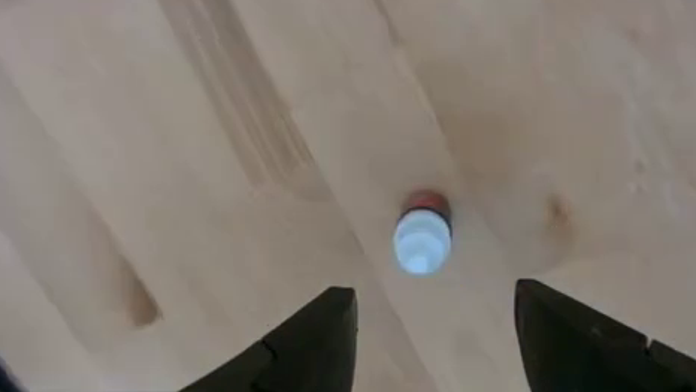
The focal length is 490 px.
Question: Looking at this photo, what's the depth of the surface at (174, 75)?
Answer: The surface at (174, 75) sits about 18.5cm away.

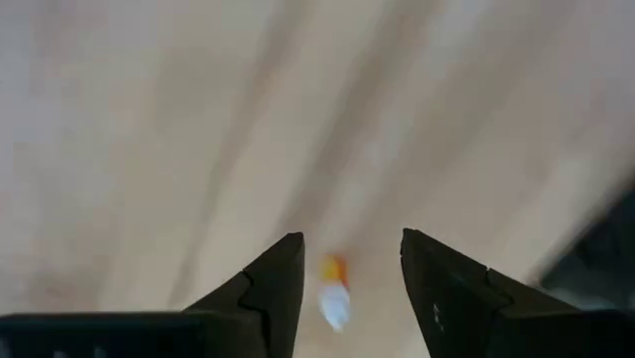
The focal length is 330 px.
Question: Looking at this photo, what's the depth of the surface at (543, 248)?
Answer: The surface at (543, 248) sits about 21.8cm away.

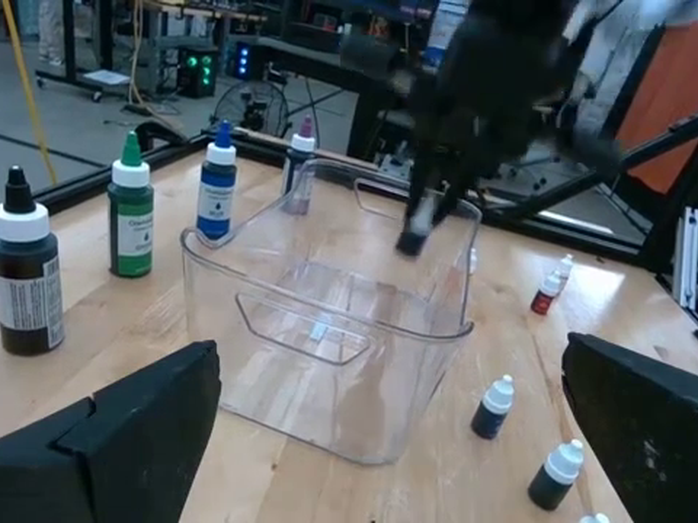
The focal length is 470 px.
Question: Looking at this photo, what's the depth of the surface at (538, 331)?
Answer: The surface at (538, 331) sits about 46.6cm away.

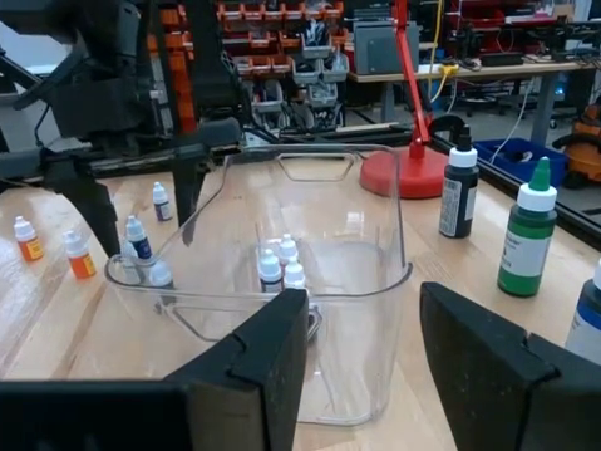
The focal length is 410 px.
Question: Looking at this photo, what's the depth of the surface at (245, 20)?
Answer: The surface at (245, 20) sits about 220.8cm away.

